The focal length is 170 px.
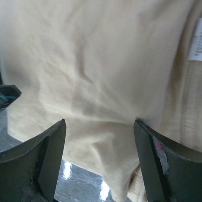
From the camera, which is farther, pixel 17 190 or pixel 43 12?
pixel 43 12

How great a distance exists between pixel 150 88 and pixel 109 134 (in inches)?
2.25

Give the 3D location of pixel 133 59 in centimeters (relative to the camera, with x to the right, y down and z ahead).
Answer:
(2.5, -3.3, 13.0)

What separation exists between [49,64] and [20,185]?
12.3cm

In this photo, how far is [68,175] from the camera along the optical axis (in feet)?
0.82

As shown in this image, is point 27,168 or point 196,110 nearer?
point 27,168

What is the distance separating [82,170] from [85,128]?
9.6 cm

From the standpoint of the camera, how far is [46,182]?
0.316 feet

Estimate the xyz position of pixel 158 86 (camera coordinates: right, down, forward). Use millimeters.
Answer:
(45, -11, 128)

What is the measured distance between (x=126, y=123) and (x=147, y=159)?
0.05 metres

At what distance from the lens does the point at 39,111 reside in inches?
7.47

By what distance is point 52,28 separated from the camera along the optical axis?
0.501 ft

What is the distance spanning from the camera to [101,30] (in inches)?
5.39

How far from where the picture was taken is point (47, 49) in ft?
0.53

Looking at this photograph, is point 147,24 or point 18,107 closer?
point 147,24

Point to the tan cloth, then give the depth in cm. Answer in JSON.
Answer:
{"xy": [94, 75], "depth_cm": 14.9}

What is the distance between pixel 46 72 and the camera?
168 mm

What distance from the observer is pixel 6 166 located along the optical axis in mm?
57
